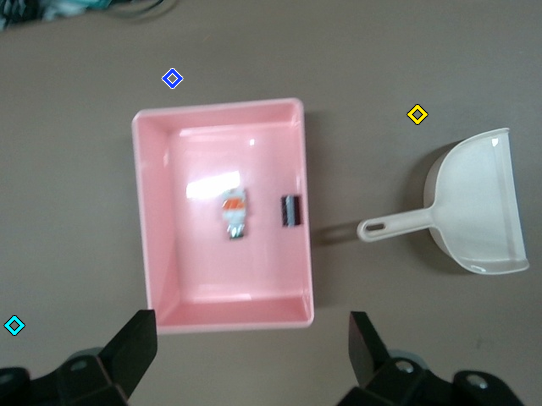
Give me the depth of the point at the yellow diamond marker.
~21.5 inches
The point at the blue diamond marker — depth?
~22.1 inches
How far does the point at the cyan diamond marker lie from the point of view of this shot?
~23.1 inches
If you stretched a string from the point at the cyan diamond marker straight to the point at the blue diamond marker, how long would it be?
~20.6 inches
